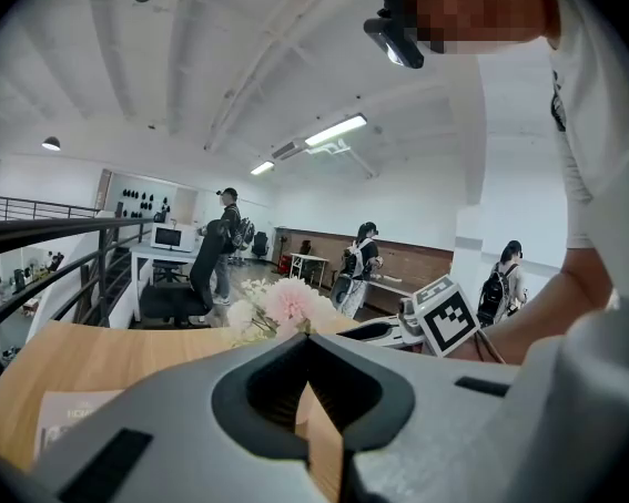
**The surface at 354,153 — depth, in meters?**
2.657 meters

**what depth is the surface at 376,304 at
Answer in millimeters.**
3132 millimeters

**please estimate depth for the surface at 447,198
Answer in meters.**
2.389 meters

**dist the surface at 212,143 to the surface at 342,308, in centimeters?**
510.7 centimeters

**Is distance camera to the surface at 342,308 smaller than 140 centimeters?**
No

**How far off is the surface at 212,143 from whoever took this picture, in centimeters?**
364.3 centimeters

